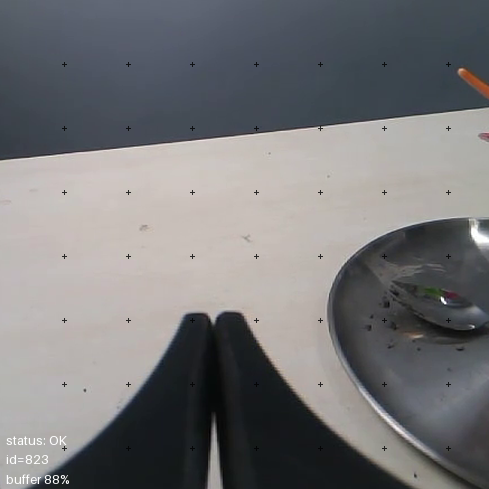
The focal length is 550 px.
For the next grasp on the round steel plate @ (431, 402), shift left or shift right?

My answer: right.

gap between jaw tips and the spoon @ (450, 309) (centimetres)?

It measures 31.8 centimetres.

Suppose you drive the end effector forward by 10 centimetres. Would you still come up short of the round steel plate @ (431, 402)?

Yes.

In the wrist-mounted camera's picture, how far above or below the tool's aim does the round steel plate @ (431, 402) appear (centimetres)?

Shift 14.9 centimetres down to line up.

